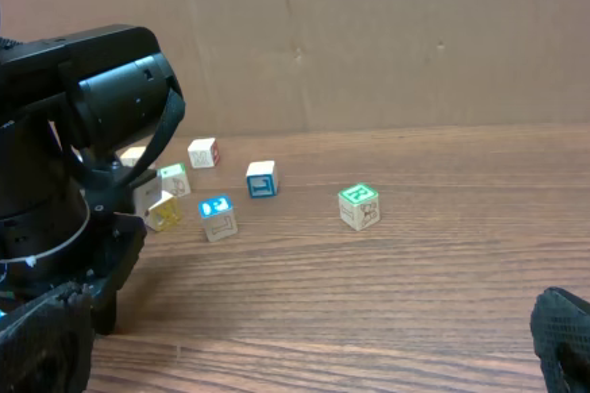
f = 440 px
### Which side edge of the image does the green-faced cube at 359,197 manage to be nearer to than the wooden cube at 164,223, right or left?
Right.

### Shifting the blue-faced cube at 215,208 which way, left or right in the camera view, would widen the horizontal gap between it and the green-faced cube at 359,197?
Left.

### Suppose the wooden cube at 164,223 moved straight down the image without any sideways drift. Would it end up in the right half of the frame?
No.

